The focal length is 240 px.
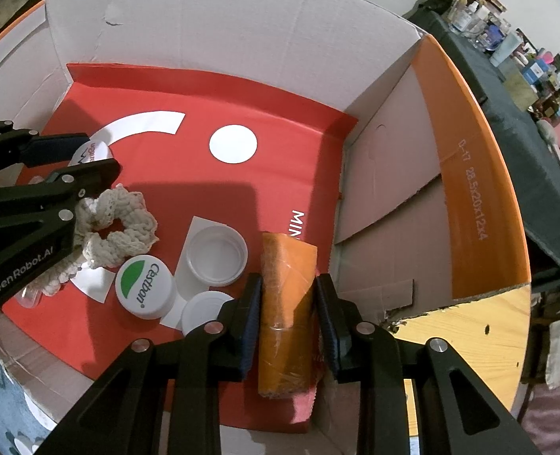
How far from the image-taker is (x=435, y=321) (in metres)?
0.15

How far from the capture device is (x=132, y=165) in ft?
0.43

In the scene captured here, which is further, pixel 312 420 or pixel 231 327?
pixel 312 420

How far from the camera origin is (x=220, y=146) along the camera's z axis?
14.7cm

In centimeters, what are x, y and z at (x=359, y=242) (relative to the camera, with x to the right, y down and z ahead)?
(4.2, 0.8, 12.5)

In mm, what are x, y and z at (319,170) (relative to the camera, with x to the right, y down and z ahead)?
(26, -37, 156)

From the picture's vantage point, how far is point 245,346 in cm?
6.6

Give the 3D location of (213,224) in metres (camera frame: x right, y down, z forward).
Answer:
(-0.036, -0.001, 0.131)

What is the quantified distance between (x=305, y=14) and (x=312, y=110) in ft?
0.22

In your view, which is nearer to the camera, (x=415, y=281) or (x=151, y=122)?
(x=415, y=281)

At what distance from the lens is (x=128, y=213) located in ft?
0.35

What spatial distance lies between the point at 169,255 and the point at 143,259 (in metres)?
0.02

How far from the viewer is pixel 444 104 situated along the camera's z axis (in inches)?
2.69

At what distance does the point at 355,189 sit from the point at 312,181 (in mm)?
28

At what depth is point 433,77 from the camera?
75mm

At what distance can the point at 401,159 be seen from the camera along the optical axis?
9.9 centimetres

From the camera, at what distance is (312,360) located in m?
0.10

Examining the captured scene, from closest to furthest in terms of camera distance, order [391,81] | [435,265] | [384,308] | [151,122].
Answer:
[435,265] → [384,308] → [391,81] → [151,122]

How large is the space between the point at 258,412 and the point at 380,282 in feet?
0.29

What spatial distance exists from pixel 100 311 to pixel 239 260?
82 millimetres

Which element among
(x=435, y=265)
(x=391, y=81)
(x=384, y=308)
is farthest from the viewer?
(x=391, y=81)

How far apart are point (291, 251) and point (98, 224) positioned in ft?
0.32
